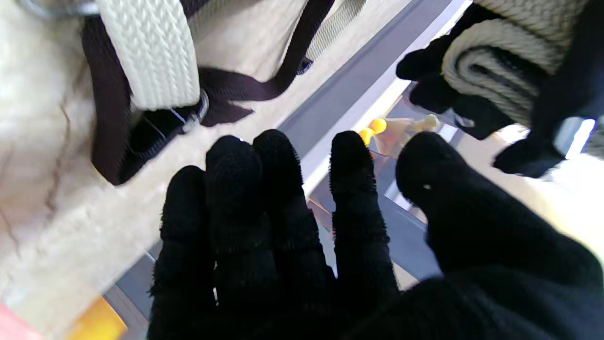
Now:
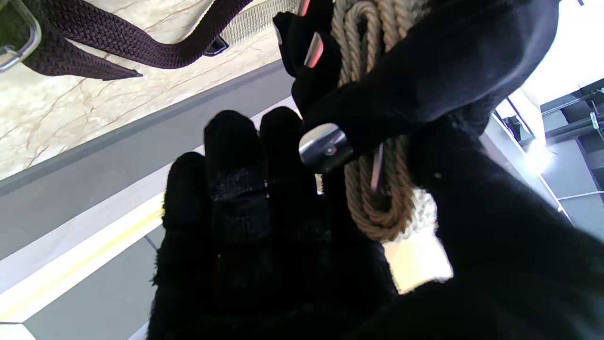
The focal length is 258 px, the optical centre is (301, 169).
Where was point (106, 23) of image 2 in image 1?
[231, 79]
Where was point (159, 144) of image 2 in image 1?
hidden
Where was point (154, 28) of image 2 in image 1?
[257, 70]
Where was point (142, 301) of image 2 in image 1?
hidden
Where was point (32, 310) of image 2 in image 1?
hidden
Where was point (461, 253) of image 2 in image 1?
on the gripper
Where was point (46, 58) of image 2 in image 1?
[211, 115]
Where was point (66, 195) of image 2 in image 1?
hidden
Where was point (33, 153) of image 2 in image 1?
hidden
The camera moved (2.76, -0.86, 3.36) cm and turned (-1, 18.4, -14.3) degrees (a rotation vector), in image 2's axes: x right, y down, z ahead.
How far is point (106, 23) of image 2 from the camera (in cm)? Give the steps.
Match in image 1: (231, 79)
Lens distortion: small
Without the rotation = (231, 79) rotated by (1, -18.4, 14.3) degrees = (161, 33)
Parallax in x = 161 − 106 = 55 px
Pixels from centre = 161 − 301 = -140 px
Depth = (focal length × move right − pixels from centre × move ahead) ÷ parallax = (258 × 2.76 − (-140) × 3.36) ÷ 55 = (712.08 − (-470.4)) ÷ 55 = 1182.48 ÷ 55 = 21.5 cm
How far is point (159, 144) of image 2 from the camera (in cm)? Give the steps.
Match in image 1: hidden, so can't triangulate
Depth ≈ 39.6 cm
